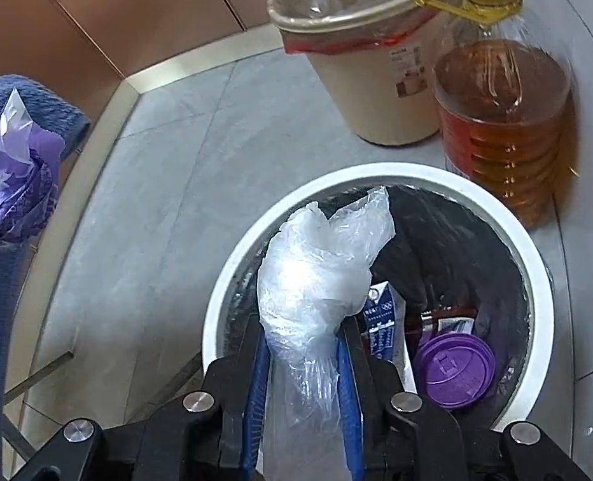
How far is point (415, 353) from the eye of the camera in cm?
37.5

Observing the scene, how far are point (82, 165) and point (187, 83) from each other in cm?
37.8

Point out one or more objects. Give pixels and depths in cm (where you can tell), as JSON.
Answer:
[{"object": "blue-white carton", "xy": [382, 317], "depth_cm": 35.5}, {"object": "clear plastic bag", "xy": [311, 290]}, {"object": "purple lid", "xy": [454, 368], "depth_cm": 34.6}]

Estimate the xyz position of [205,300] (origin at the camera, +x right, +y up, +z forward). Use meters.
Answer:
(-0.153, -0.103, 0.648)

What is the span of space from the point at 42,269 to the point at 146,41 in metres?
0.669

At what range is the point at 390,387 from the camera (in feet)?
0.284

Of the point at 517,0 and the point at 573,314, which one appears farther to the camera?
the point at 573,314

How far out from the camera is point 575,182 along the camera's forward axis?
36.2 cm

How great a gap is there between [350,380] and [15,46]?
107.6cm

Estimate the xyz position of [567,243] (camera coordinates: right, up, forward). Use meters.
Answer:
(0.345, -0.007, 0.415)

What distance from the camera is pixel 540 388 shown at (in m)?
0.177

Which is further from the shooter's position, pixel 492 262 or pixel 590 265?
pixel 590 265

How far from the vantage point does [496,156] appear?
0.367 metres

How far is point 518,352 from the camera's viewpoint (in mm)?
220

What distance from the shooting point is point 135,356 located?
0.653 m

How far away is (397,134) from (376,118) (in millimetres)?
48

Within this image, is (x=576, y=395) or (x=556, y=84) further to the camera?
(x=576, y=395)

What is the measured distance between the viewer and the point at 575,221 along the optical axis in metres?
0.376
